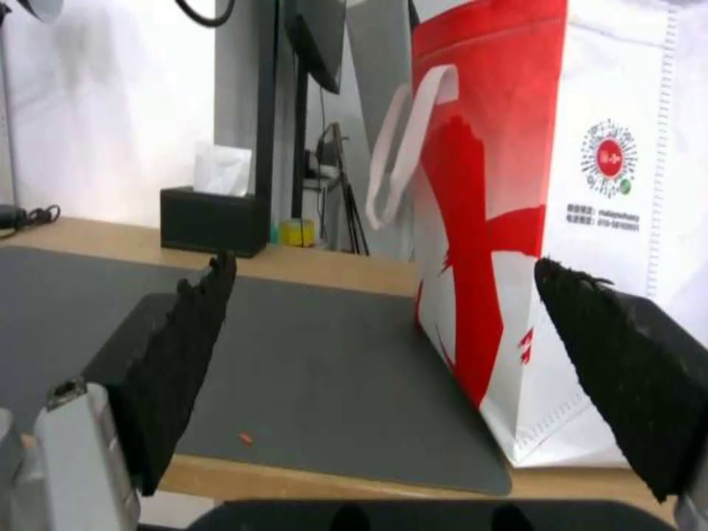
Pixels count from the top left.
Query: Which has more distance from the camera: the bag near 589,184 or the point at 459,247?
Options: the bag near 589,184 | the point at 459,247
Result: the point at 459,247
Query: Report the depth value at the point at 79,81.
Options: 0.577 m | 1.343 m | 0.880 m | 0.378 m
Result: 0.880 m
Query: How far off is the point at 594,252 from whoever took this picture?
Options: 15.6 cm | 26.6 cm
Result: 26.6 cm
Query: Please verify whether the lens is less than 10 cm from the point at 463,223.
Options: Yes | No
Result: No
